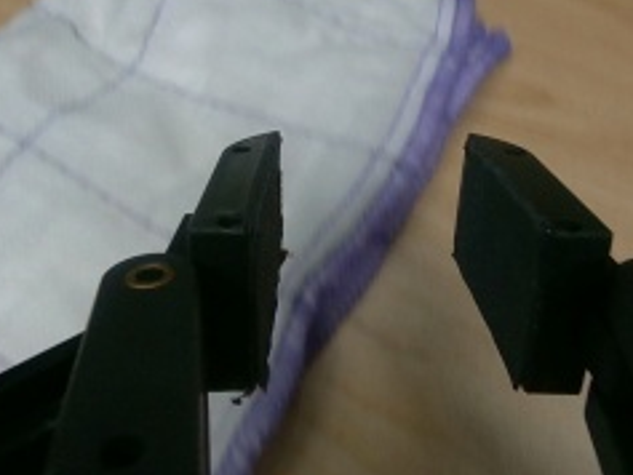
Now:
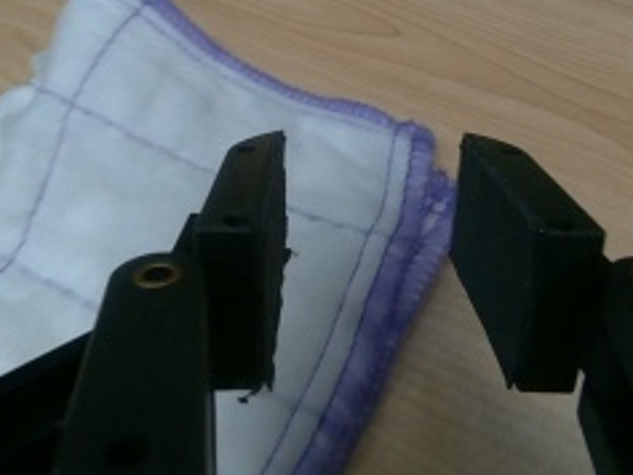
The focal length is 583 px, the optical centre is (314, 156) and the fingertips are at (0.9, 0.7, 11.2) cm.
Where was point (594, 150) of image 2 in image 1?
[599, 25]
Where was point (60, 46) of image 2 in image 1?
out of view
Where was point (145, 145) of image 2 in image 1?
out of view
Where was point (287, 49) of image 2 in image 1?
out of view
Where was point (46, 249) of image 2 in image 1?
[161, 60]
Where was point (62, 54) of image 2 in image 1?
out of view
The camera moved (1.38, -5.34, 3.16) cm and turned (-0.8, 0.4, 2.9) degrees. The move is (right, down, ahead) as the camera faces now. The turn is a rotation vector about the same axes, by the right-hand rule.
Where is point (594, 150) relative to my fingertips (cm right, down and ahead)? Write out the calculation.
In image 1: (599, 25)
Lens distortion: small
Corrected for the turn = (599, 25) rotated by (0.8, -0.4, -2.9) degrees = (588, 3)
Disparity in y = 3 - 150 = -147 px
Pixels from centre = 3 - 156 = -153 px
Depth = (focal length * move down - pixels from centre * move ahead) / disparity = (583 * (-5.34) - (-153) * 3.16) / (-147) = (-3113.22 - (-483.48)) / (-147) = -2629.74 / (-147) = 17.9 cm
Right of the camera = (x - centre x) * depth / focal length = (594 - 314) * 17.9 / 583 = 8.6 cm
Down from the camera = (y - centre y) * depth / focal length = (150 - 156) * 17.9 / 583 = -0.2 cm
Offset = (right, down, depth) - fingertips = (8.6, -0.2, 17.9) - (0.9, 0.7, 11.2) = (7.7, -0.9, 6.7) cm
Would closing now pinch that exact spot? no
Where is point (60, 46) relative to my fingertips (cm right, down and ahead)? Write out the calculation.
In image 1: out of view, so can't triangulate
Estimated depth ~ 19.2 cm
Right of the camera = (x - centre x) * depth / focal length = (60 - 314) * 19.2 / 583 = -8.4 cm
Down from the camera = (y - centre y) * depth / focal length = (46 - 156) * 19.2 / 583 = -3.6 cm
Offset = (right, down, depth) - fingertips = (-8.4, -3.6, 19.2) - (0.9, 0.7, 11.2) = (-9.3, -4.3, 8.0) cm
Would closing now pinch that exact spot? no
